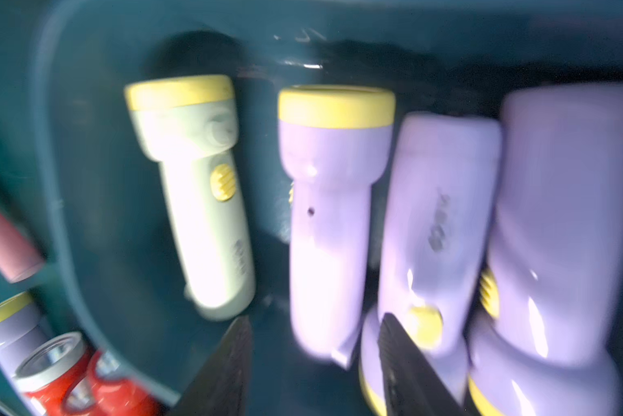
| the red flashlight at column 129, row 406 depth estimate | 20.7 cm. |
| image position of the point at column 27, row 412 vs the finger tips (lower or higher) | Lower. |
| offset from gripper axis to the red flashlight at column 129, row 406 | Left: 13.8 cm; down: 14.4 cm. |
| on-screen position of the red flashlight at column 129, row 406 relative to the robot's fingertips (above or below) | Below. |
